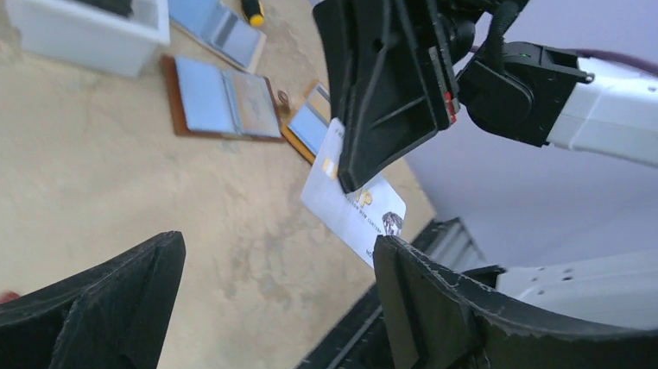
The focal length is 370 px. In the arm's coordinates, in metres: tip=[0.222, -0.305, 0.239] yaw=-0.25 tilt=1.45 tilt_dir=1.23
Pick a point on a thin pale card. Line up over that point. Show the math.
Thin pale card: at (361, 215)
Going straight down, the gripper lands at: (121, 332)
Offset right in the image: about 0.062 m
Offset up in the image: about 0.036 m
Image right, in the arm's axes = (cos(yaw), sin(yaw)) = (cos(-0.25), sin(-0.25)) = (0.969, -0.247)
Image up, in the arm's axes = (-sin(yaw), cos(yaw)) = (0.247, 0.969)
Move = offset right * image right + offset up * image up = 0.062 * (0.969, -0.247) + 0.036 * (0.247, 0.969) = (0.069, 0.020) m
Target = tip + move = (0.222, -0.305) + (0.069, 0.020) = (0.291, -0.285) m
Distance to move = sqrt(0.069^2 + 0.020^2) = 0.072 m
Lined up already (within 0.02 m)? 0.072 >= 0.02, so no
